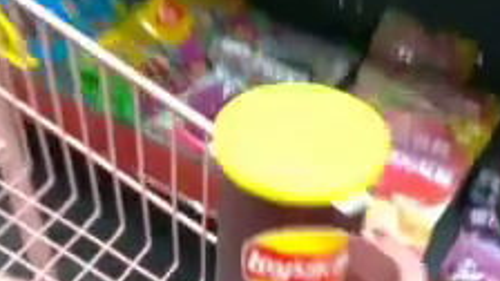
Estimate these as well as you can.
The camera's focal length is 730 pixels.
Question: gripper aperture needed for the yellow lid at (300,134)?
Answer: approx. 7.0 cm

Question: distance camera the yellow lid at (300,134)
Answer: approx. 29.5 cm

